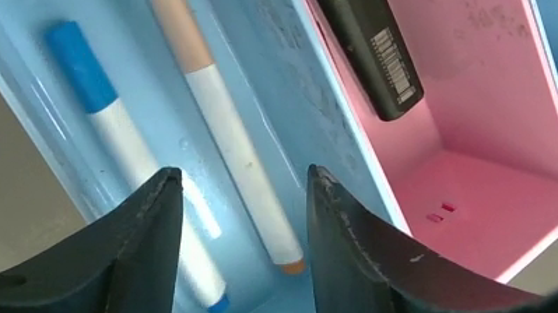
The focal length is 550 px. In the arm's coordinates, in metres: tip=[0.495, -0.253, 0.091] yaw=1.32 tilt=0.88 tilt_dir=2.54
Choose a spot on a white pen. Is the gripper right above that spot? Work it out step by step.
White pen: pixel (192, 52)
Where the gripper would land: (180, 151)
Gap right in the image ≈ 0.001 m
Gap up in the image ≈ 0.036 m
Image right, in the arm's axes = (cos(yaw), sin(yaw)) = (cos(1.32), sin(1.32)) = (0.248, 0.969)
Image up, in the arm's axes = (-sin(yaw), cos(yaw)) = (-0.969, 0.248)
Move = gap right × image right + gap up × image up = 0.001 × (0.248, 0.969) + 0.036 × (-0.969, 0.248) = (-0.035, 0.010) m
Target = tip + move = (0.495, -0.253) + (-0.035, 0.010) = (0.460, -0.243) m
Length of the move = √((-0.035)² + 0.010²) = 0.036 m
Lined up (within 0.02 m)? 0.036 ≥ 0.02, so no
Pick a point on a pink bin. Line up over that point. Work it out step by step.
Pink bin: pixel (480, 165)
Where the gripper would land: (180, 151)
Gap right in the image ≈ 0.125 m
Gap up in the image ≈ -0.010 m
Image right, in the arm's axes = (cos(yaw), sin(yaw)) = (cos(1.32), sin(1.32)) = (0.248, 0.969)
Image up, in the arm's axes = (-sin(yaw), cos(yaw)) = (-0.969, 0.248)
Move = gap right × image right + gap up × image up = 0.125 × (0.248, 0.969) + (-0.010) × (-0.969, 0.248) = (0.041, 0.119) m
Target = tip + move = (0.495, -0.253) + (0.041, 0.119) = (0.536, -0.134) m
Length of the move = √(0.041² + 0.119²) = 0.126 m
Lined up before the move (within 0.02 m)? 0.126 ≥ 0.02, so no
